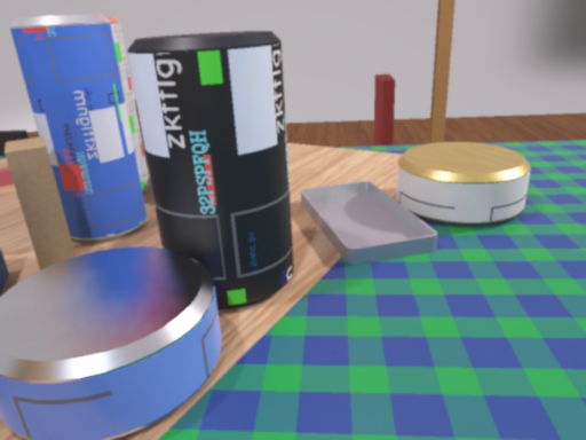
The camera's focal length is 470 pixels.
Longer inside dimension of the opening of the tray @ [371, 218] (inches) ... 4
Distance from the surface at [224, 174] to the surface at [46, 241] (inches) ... 5
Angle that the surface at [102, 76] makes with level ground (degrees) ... 90
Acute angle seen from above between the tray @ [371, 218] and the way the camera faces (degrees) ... 13
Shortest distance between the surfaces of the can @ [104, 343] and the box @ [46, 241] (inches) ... 2
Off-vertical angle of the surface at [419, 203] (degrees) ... 0
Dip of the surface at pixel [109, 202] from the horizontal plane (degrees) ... 90
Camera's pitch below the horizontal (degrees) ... 24
